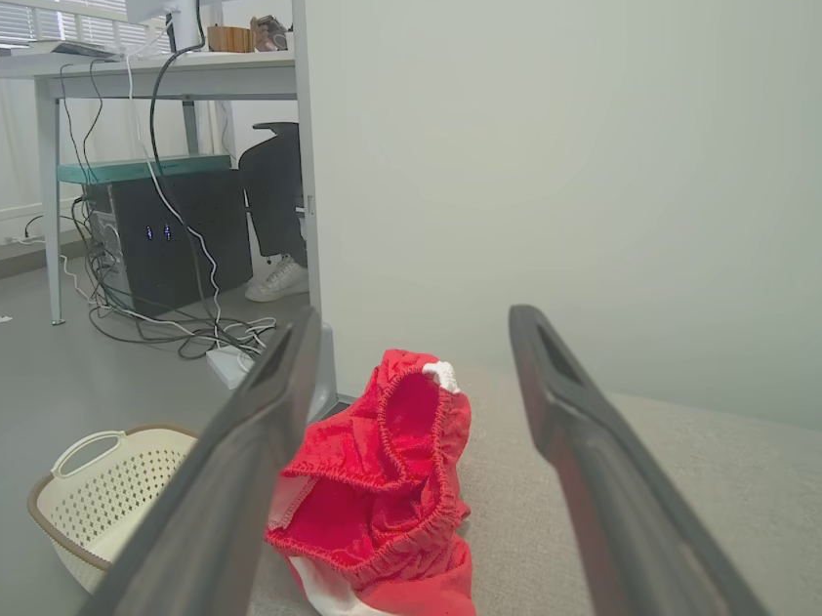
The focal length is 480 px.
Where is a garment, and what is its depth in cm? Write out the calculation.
Location: (270, 170)
Opposite edges: (267, 139), (275, 254)
Span in the image = sqrt((275 - 267)^2 + (254 - 139)^2) = 115 px
Actual span ≈ 41.2 cm
Distance = focal length * actual span / span in the image = 480 * 41.2 / 115 = 172.0 cm
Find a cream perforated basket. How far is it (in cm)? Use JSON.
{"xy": [93, 500], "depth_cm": 74.9}
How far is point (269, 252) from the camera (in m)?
1.799
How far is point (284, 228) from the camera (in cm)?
174.6
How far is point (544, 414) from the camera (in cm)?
8.0
